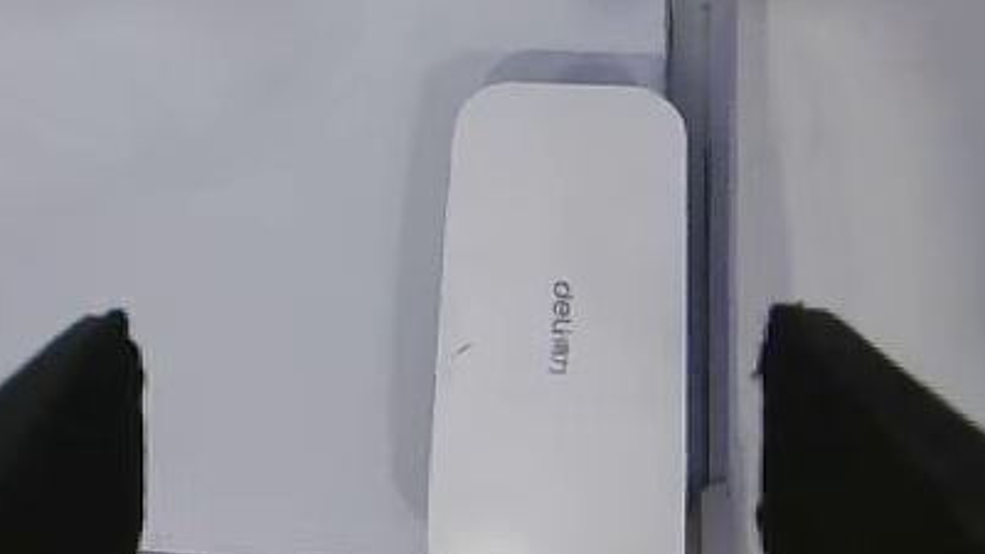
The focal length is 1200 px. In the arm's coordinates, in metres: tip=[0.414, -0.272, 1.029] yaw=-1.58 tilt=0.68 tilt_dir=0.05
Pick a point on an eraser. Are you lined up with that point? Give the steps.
Eraser: pixel (557, 348)
Spot straight below the gripper: (467, 420)
Gap right in the picture ≈ 0.023 m
Gap up in the picture ≈ 0.017 m
Picture right, in the arm's axes = (cos(yaw), sin(yaw)) = (cos(-1.58), sin(-1.58)) = (-0.009, -1.000)
Picture up, in the arm's axes = (-sin(yaw), cos(yaw)) = (1.000, -0.009)
Move = gap right × picture right + gap up × picture up = 0.023 × (-0.009, -1.000) + 0.017 × (1.000, -0.009) = (0.017, -0.023) m
New position = tip + move = (0.414, -0.272) + (0.017, -0.023) = (0.431, -0.295) m
Length of the move = √(0.017² + (-0.023)²) = 0.029 m
Lined up (within 0.02 m)? 0.029 ≥ 0.02, so no
